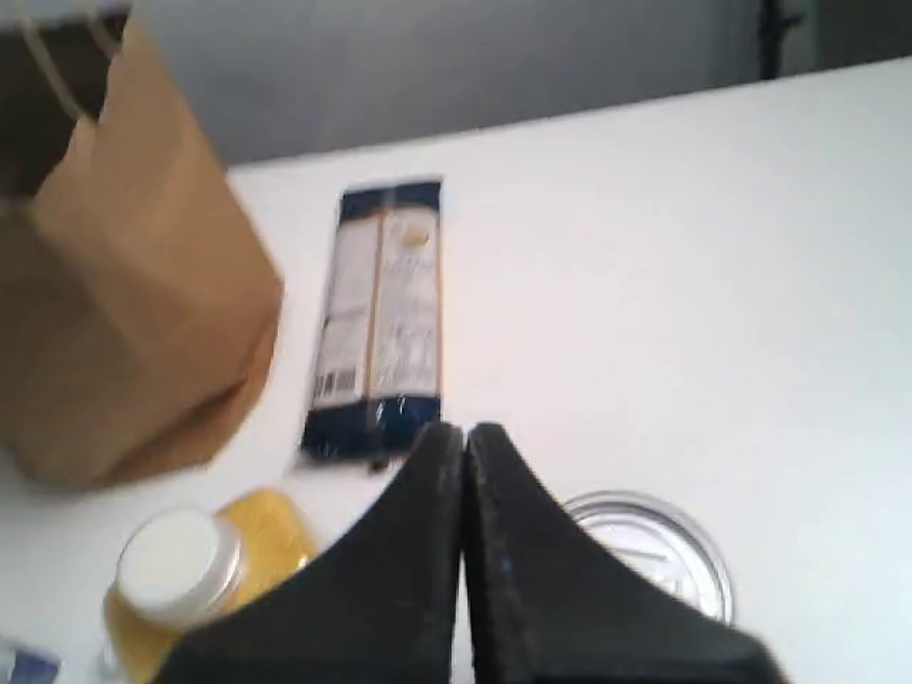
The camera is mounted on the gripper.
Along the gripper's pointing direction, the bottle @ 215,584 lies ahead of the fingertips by 9.7 centimetres.
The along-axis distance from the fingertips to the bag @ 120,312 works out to 24.4 centimetres.
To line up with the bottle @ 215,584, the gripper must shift left.
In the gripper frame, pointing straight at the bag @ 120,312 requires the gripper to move down.
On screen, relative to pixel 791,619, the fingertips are higher.
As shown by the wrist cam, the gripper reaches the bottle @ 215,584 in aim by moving down.
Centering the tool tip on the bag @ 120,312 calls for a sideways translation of 17.2 centimetres to the left.
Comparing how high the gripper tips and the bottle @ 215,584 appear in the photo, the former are higher.
